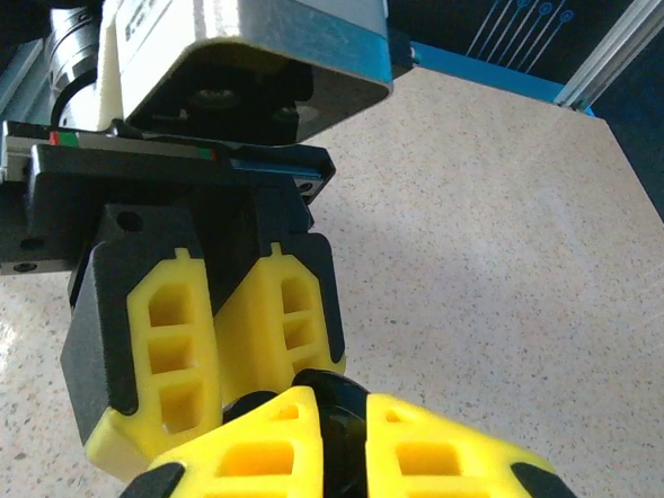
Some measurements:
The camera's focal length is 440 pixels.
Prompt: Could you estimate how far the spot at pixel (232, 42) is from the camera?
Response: 6.4 centimetres

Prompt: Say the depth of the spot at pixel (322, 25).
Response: 7.2 centimetres

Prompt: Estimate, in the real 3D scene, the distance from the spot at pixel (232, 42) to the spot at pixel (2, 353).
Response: 29.0 centimetres

